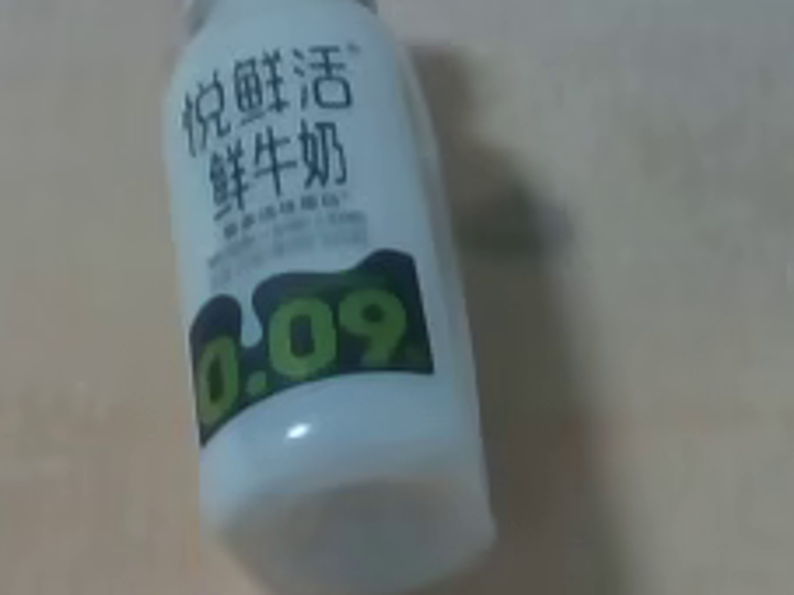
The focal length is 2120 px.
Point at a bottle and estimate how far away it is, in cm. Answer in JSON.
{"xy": [341, 460], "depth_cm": 36.1}
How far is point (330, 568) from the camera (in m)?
0.38
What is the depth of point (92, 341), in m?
0.45
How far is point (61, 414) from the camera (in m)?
0.43
